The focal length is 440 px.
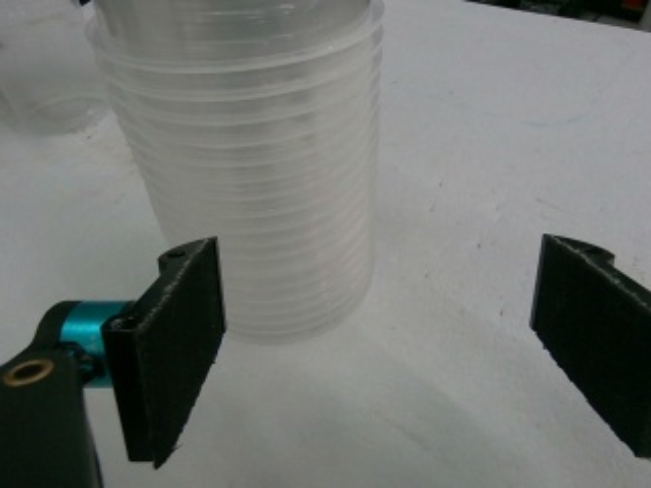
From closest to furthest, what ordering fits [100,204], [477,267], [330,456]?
[330,456] < [477,267] < [100,204]

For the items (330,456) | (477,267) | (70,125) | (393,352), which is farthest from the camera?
(70,125)

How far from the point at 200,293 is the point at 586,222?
0.16 meters

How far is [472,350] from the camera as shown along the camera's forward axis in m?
0.14

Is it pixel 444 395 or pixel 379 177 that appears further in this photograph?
pixel 379 177

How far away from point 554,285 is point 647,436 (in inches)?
1.27

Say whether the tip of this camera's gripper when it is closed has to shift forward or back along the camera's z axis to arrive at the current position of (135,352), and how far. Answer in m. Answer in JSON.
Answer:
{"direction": "back", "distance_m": 0.048}

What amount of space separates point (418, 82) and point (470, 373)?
0.678 ft

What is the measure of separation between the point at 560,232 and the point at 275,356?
0.12 meters

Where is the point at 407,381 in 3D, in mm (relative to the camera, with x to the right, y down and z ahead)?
(25, 41, 132)

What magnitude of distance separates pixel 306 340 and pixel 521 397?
6.7cm

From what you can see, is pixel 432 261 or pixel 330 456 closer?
pixel 330 456

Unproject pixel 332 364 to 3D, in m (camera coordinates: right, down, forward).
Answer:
(0.002, 0.037, 0.137)

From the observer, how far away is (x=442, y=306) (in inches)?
5.95

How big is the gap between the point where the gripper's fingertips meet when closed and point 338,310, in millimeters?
36

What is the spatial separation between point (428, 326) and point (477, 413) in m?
0.03

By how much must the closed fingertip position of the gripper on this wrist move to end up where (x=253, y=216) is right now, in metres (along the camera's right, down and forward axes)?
(-0.029, -0.013, 0.001)

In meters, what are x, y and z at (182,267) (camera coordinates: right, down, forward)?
(-0.026, 0.004, 0.082)

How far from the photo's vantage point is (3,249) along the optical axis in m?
0.18

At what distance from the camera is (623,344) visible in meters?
0.07

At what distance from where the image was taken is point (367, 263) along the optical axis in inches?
5.92

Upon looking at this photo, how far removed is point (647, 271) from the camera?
15.6 cm

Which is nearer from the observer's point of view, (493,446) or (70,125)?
(493,446)

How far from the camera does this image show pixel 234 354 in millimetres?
140

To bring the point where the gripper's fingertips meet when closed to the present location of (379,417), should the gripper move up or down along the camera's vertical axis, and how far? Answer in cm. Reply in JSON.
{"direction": "down", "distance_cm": 4.3}

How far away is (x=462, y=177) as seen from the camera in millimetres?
203

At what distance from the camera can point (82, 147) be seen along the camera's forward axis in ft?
0.79
